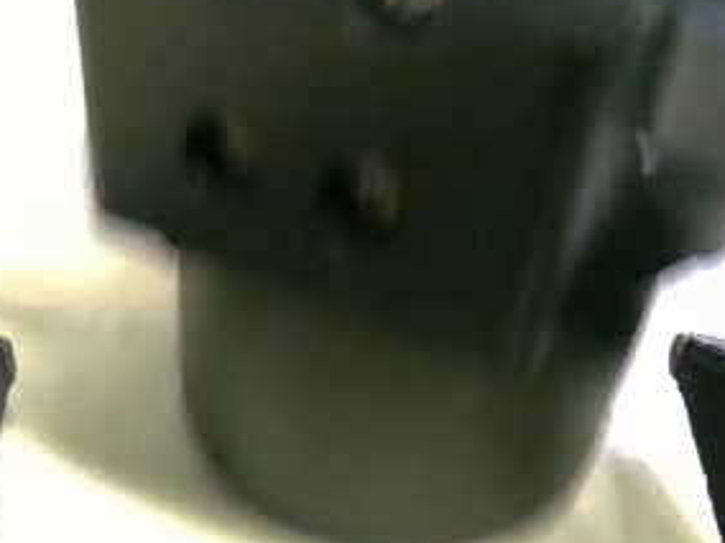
What distance is the point at (134, 490) from the camera at in inches? A rough figure will do. Format: JSON
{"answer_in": 4}

Check which of the point at (478, 299) and the point at (419, 528) is farther from the camera. Format: JSON
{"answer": "point at (419, 528)"}

Tell me if the point at (491, 207) is nearer to the camera than 4 inches. Format: JSON
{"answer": true}

What's the distance to the point at (721, 506) from the camera position in inches? A rough figure will do. Format: JSON
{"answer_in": 4}

What's the z-distance of the point at (14, 427) from the camera in inches? A rough figure will do. Format: JSON
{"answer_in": 4}

distance from the point at (478, 299) to the point at (134, 490) in inches? A rough figure will do. Format: JSON
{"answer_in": 2}

Give the depth of the point at (118, 347) relative to the camera. Report lengths in inches. A rough figure will do. Format: JSON
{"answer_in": 5}

